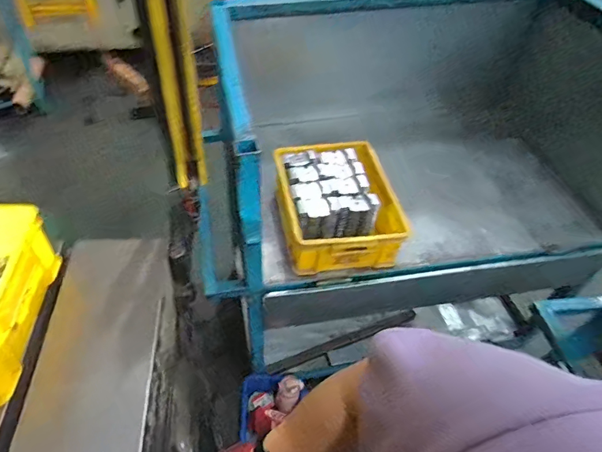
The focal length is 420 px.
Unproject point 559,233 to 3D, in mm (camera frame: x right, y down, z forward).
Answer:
(689, 22, 1217)

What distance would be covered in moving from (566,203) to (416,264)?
0.459 m

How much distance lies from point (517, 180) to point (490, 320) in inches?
25.68

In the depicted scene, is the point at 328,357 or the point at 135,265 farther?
the point at 328,357

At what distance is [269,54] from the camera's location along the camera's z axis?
4.860 ft

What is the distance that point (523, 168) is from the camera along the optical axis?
1.208 metres

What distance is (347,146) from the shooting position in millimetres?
1153

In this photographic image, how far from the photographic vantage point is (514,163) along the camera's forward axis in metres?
1.219

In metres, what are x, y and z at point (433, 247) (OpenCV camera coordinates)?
(0.327, 0.055, 1.102)

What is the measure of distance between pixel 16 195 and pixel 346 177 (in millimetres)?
1762

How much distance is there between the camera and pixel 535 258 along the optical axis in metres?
1.159

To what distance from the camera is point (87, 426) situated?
53.1cm

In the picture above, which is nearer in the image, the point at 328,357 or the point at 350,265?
the point at 350,265

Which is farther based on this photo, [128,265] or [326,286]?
[326,286]

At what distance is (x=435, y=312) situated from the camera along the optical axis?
1.537 m

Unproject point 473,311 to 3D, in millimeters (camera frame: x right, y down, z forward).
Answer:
(637, 323, 1655)

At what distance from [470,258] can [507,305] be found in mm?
613

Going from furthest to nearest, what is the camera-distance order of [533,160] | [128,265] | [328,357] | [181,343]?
1. [328,357]
2. [533,160]
3. [181,343]
4. [128,265]

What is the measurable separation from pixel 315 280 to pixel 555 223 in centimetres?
68.1

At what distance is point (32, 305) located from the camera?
60.6cm

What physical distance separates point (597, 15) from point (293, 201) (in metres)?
0.880

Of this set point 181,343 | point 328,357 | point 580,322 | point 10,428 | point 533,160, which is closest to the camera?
point 10,428

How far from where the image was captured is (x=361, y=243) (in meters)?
0.957
